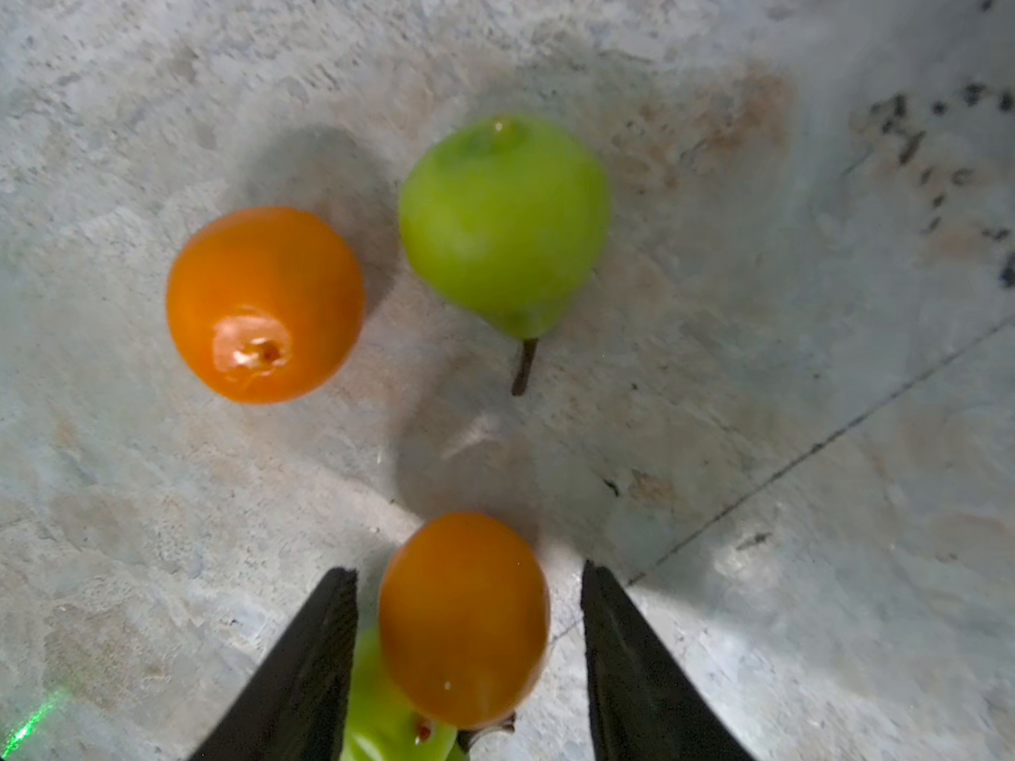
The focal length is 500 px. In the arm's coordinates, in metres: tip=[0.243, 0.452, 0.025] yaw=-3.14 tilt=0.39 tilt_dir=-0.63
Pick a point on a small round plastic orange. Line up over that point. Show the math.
Small round plastic orange: at (466, 586)
Spot straight below the gripper: (458, 596)
Error right in the picture ≈ 0.004 m
Error up in the picture ≈ 0.010 m
Picture right, in the arm's axes = (cos(yaw), sin(yaw)) = (cos(-3.14), sin(-3.14)) = (-1.000, -0.002)
Picture up, in the arm's axes = (-sin(yaw), cos(yaw)) = (0.002, -1.000)
Move = error right × picture right + error up × picture up = 0.004 × (-1.000, -0.002) + 0.010 × (0.002, -1.000) = (-0.004, -0.010) m
Target = tip + move = (0.243, 0.452) + (-0.004, -0.010) = (0.239, 0.442) m
Length of the move = √((-0.004)² + (-0.010)²) = 0.011 m
Lined up before the move (within 0.02 m)? 0.011 < 0.02, so yes
